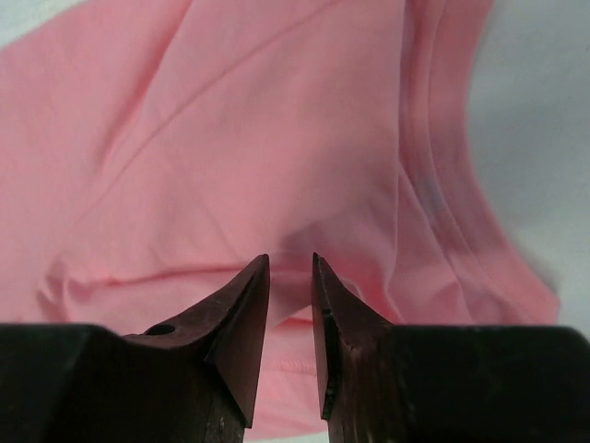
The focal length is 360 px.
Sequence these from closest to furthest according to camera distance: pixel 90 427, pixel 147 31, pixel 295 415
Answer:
pixel 90 427
pixel 147 31
pixel 295 415

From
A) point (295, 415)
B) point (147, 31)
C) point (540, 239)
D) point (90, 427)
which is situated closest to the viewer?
point (90, 427)

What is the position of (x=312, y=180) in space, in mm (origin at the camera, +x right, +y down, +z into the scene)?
(4, -16, 147)

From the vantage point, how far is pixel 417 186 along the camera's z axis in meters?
0.151

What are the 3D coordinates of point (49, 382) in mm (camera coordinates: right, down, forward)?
(-22, 14, 31)

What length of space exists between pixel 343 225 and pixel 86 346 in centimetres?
12.6

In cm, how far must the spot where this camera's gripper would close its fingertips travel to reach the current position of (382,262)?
4.2

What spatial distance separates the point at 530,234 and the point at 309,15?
5.16 inches

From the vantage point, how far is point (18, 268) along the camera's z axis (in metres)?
0.170

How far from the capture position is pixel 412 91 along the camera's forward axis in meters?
0.137

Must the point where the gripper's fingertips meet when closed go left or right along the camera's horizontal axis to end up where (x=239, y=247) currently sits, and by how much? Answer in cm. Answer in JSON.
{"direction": "left", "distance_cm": 2.2}

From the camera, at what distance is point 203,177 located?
0.481 ft

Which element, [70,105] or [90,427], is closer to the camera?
[90,427]

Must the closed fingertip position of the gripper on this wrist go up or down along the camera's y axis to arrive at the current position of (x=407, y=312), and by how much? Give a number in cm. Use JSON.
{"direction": "down", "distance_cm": 2.5}

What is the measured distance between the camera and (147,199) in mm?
151

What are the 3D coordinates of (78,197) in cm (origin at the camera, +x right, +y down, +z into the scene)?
(-9.5, -0.9, 15.3)

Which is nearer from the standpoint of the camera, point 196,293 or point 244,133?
point 244,133

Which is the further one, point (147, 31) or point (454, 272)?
point (454, 272)

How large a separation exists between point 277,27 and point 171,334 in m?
0.106

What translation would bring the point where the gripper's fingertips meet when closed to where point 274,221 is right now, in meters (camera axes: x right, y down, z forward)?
(-0.007, -0.018, 0.005)

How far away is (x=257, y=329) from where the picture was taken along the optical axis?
0.408 feet

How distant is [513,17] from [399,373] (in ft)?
0.479

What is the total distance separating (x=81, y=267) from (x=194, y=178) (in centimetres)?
7.2

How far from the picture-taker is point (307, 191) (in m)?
0.149

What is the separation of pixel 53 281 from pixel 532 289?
0.224m

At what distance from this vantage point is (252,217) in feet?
0.504

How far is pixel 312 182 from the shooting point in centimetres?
14.8
